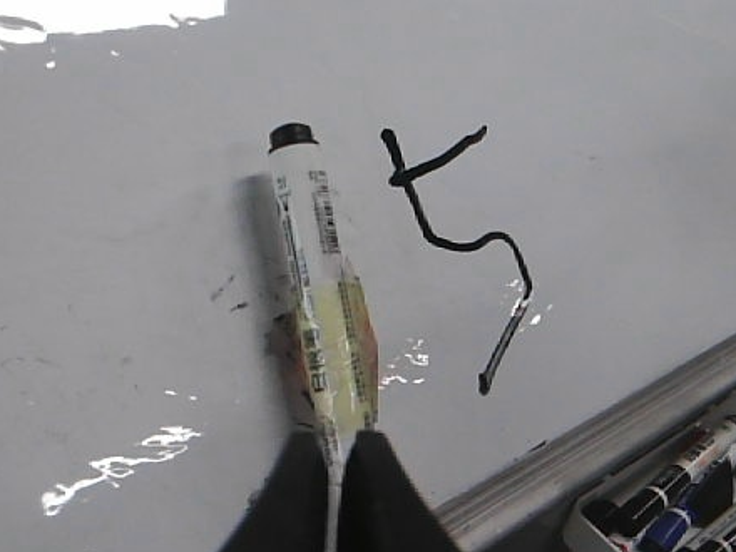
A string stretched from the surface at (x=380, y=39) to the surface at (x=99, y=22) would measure 100 mm.
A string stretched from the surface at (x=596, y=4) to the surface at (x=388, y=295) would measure 178 mm.
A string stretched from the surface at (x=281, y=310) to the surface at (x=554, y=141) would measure 146 mm.
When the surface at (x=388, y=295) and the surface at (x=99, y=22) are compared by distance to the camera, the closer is the surface at (x=99, y=22).
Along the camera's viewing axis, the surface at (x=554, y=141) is 333 mm out.
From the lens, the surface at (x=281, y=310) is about 249 mm away.
